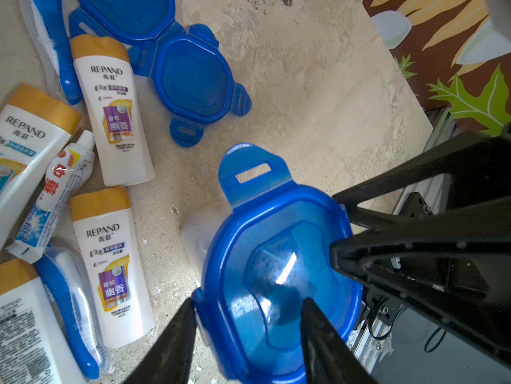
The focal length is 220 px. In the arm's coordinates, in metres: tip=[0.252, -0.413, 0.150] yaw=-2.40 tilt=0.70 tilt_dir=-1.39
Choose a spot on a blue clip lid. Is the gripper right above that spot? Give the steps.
Blue clip lid: at (268, 266)
Spot straight below the gripper: (248, 311)
Offset right in the picture ≈ 0.008 m
Offset up in the picture ≈ 0.018 m
Picture right, in the arm's axes = (cos(yaw), sin(yaw)) = (cos(-2.40), sin(-2.40)) = (-0.737, -0.675)
Picture up, in the arm's axes = (-sin(yaw), cos(yaw)) = (0.675, -0.737)
Move = offset right × picture right + offset up × picture up = 0.008 × (-0.737, -0.675) + 0.018 × (0.675, -0.737) = (0.006, -0.019) m
Goal = tip + move = (0.252, -0.413) + (0.006, -0.019) = (0.258, -0.432) m
Distance to move = √(0.006² + (-0.019)²) = 0.01992 m
Lined up (within 0.02 m)? 0.01992 < 0.02, so yes
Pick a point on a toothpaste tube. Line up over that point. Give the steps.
Toothpaste tube: at (70, 168)
Spot straight below the gripper: (248, 311)
Offset right in the picture ≈ -0.104 m
Offset up in the picture ≈ 0.076 m
Picture right, in the arm's axes = (cos(yaw), sin(yaw)) = (cos(-2.40), sin(-2.40)) = (-0.737, -0.675)
Picture up, in the arm's axes = (-sin(yaw), cos(yaw)) = (0.675, -0.737)
Move = offset right × picture right + offset up × picture up = -0.104 × (-0.737, -0.675) + 0.076 × (0.675, -0.737) = (0.128, 0.014) m
Goal = tip + move = (0.252, -0.413) + (0.128, 0.014) = (0.380, -0.399) m
Distance to move = √(0.128² + 0.014²) = 0.129 m
Lined up before the move (within 0.02 m)? 0.129 ≥ 0.02, so no
